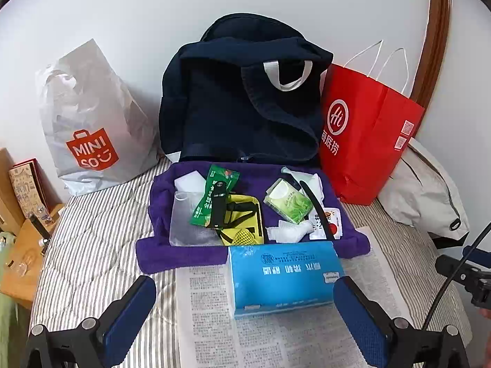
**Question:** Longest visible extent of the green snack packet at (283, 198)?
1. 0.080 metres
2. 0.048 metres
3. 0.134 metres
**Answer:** 1

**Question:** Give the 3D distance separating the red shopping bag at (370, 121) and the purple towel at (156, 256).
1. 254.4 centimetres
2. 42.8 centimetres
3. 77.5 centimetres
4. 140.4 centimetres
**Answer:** 2

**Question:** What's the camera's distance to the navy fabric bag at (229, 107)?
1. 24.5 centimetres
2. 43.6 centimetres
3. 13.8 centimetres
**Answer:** 2

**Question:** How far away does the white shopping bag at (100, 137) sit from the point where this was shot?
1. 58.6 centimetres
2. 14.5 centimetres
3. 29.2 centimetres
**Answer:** 3

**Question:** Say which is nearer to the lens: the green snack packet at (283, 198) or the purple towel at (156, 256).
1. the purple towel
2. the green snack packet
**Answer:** 1

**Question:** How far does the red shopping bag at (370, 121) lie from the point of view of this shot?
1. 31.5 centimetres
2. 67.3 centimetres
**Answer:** 1

